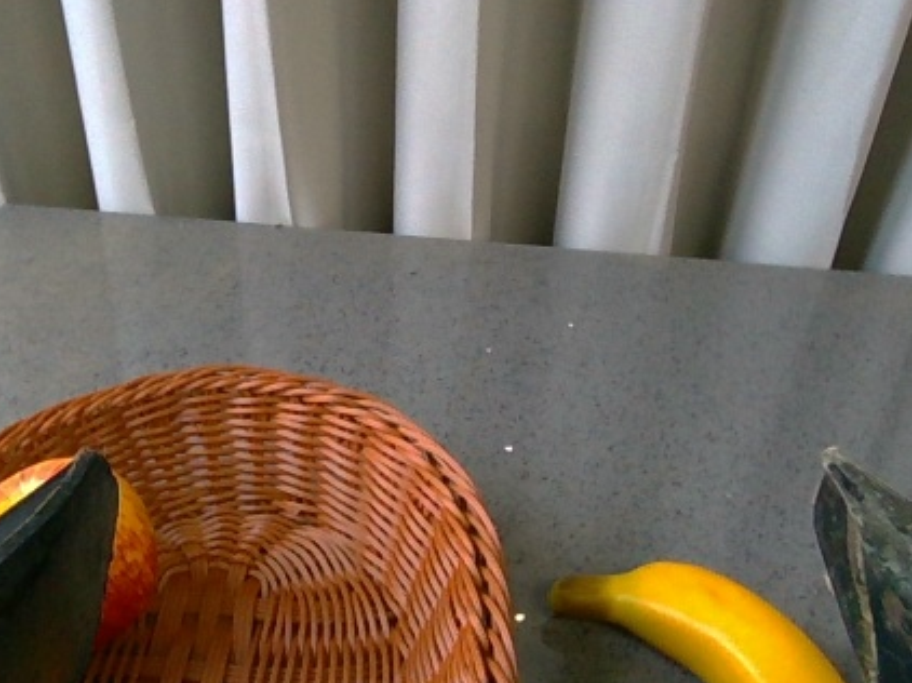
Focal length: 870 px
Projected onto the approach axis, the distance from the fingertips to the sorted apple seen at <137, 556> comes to 15.2 cm.
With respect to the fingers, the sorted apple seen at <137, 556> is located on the left.
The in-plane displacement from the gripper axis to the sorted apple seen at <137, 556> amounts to 9.9 cm left and 17.3 cm down.
